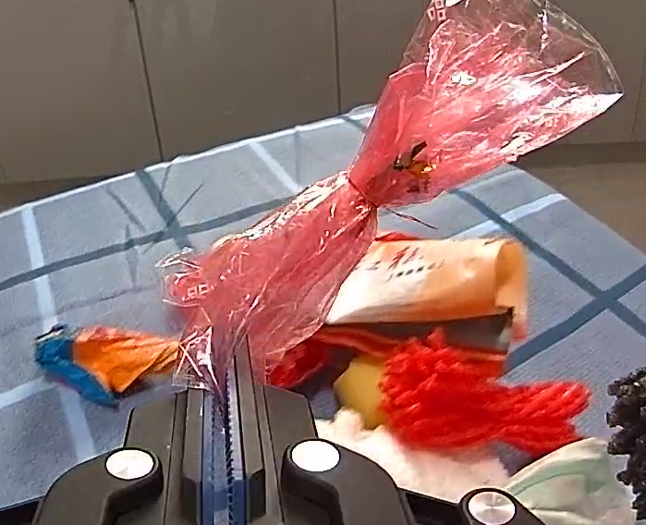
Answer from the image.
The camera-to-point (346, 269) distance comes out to 13 cm.
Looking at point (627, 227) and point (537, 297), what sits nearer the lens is point (537, 297).
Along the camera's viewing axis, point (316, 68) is 121 cm out.
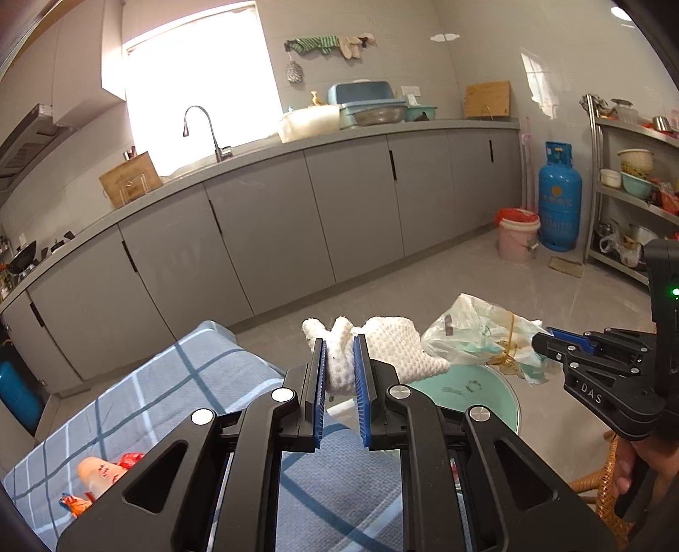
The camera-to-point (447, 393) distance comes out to 42 cm.
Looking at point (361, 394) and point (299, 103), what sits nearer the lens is point (361, 394).
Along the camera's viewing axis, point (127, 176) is 103 cm out.
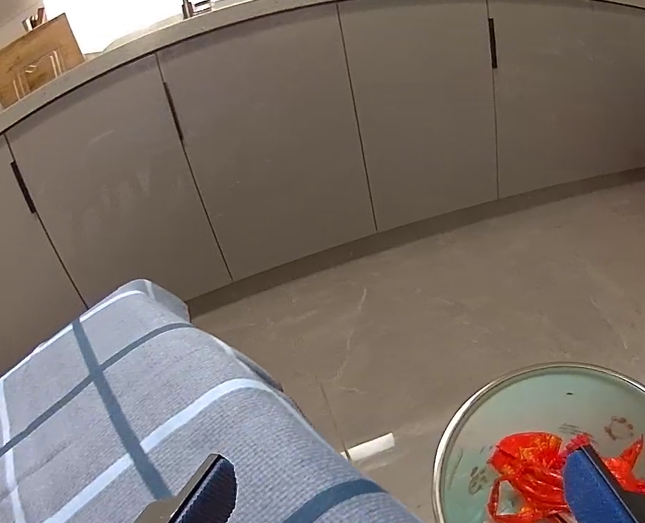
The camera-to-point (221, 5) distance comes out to 128 cm.
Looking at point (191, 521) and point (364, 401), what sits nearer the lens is point (191, 521).
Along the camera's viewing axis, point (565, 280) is 99 cm out.
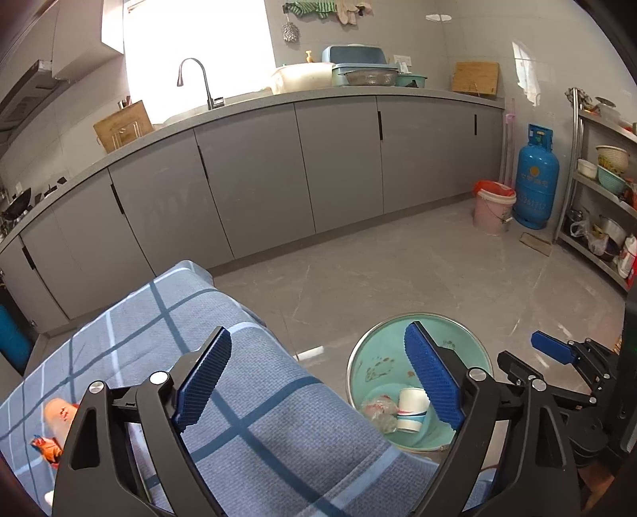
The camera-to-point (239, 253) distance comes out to 116 cm.
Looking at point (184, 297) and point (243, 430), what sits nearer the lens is point (243, 430).
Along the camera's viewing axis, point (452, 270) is 100 cm out.
